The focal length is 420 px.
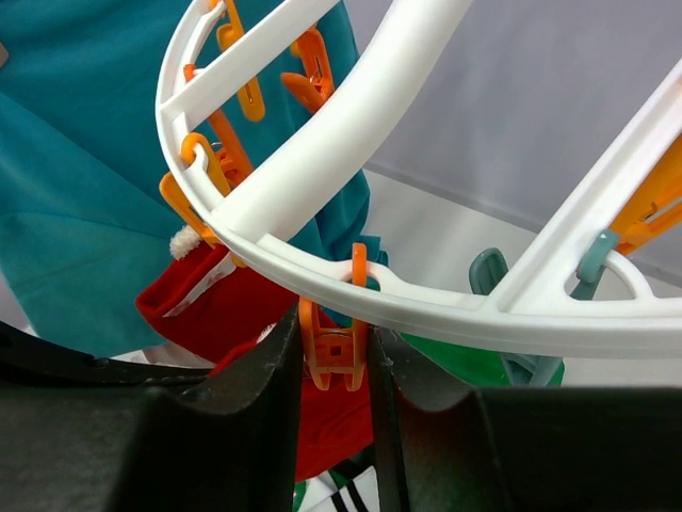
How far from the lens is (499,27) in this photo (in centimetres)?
51.2

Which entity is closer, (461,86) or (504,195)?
(461,86)

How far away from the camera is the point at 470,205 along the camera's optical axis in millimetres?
709

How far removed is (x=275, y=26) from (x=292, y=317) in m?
0.14

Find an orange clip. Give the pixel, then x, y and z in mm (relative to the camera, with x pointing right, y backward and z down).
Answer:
[333, 352], at (-2, -130, 30)

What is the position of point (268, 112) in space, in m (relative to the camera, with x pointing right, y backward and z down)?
(-0.063, -0.369, -0.129)

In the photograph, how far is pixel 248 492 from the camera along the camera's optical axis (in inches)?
2.52

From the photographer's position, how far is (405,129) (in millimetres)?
705

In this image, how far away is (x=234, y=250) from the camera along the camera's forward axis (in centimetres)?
12.5

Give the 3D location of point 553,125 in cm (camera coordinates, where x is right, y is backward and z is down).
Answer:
(28.6, -55.1, -17.6)

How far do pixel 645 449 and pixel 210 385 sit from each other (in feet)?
0.23

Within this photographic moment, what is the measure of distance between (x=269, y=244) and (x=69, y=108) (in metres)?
0.19

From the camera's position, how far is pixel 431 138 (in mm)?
685

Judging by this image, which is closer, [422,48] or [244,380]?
[244,380]

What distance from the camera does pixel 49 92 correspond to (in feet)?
0.74

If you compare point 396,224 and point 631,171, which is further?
point 396,224

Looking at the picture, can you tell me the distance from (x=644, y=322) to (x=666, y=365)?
549 mm

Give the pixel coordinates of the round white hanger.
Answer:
(352, 117)

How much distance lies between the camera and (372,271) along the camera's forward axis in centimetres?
10.9
